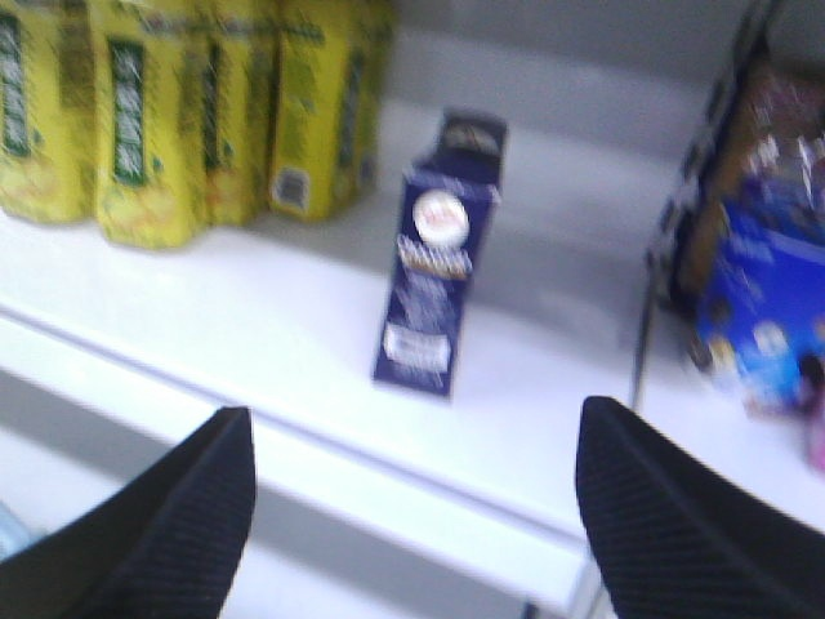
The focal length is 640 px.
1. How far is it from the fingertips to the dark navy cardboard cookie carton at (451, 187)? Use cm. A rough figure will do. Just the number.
17
